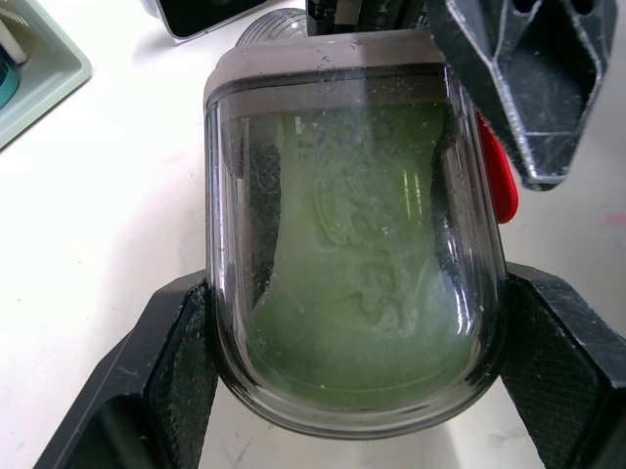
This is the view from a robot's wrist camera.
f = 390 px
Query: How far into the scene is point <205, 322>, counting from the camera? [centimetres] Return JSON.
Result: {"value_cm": 8.2}
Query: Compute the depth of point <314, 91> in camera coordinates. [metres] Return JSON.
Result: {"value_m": 0.080}
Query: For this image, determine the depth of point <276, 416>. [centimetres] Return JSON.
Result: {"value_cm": 7.6}
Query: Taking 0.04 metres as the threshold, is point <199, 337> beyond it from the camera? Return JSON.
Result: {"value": true}
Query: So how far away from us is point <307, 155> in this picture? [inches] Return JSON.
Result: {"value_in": 3.1}
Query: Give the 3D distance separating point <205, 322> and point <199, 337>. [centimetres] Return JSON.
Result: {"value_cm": 0.4}
